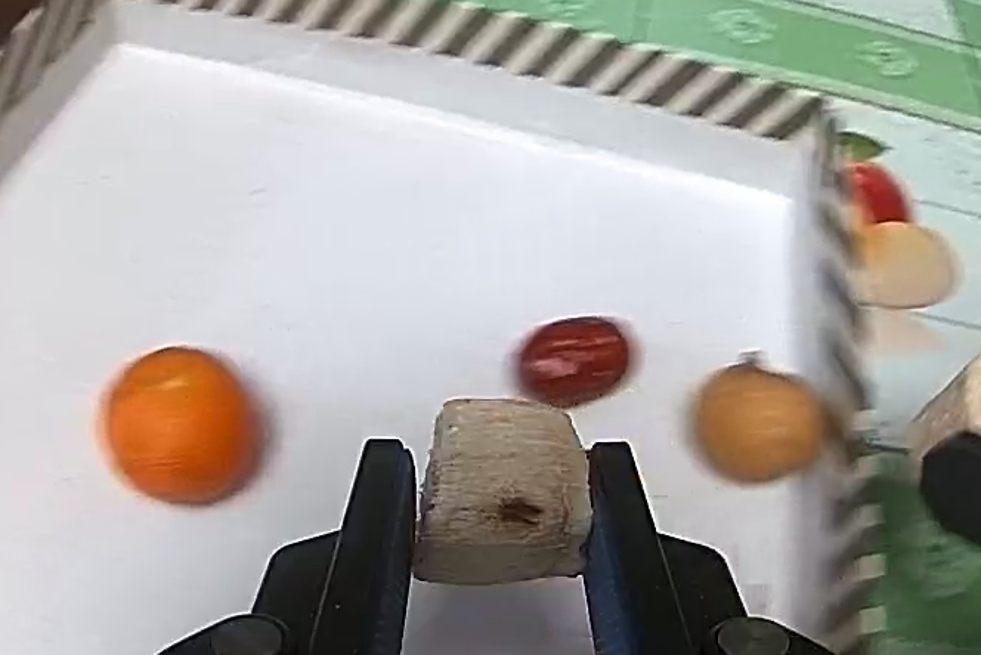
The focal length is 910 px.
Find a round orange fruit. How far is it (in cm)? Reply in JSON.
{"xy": [182, 425], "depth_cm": 16.4}
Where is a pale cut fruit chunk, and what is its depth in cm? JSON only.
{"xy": [500, 510], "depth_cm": 10.7}
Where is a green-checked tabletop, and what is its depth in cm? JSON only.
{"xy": [932, 59], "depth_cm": 32.5}
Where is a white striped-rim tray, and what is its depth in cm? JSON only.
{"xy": [268, 237], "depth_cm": 22.7}
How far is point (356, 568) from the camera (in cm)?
9.3
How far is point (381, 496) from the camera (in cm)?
10.7
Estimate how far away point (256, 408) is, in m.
0.20
